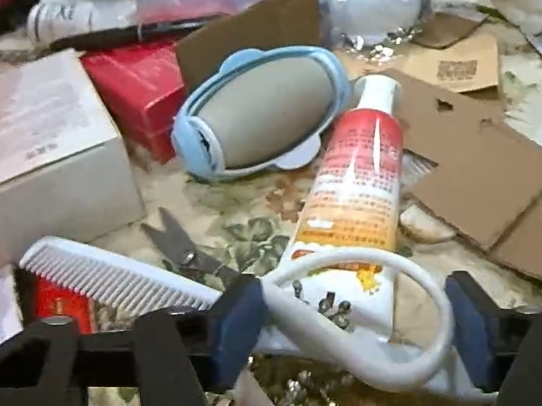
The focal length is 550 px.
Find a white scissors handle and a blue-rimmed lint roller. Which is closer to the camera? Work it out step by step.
White scissors handle: pixel (388, 319), depth: about 17.5 cm
Blue-rimmed lint roller: pixel (259, 111), depth: about 23.0 cm
Compare the depths: 17.5 < 23.0
Closer to the camera: white scissors handle
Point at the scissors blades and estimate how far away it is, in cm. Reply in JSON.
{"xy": [182, 250], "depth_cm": 20.5}
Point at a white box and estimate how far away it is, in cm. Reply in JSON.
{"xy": [54, 140], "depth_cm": 19.5}
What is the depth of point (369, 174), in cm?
21.0
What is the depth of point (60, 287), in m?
0.178
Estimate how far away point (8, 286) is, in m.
0.173
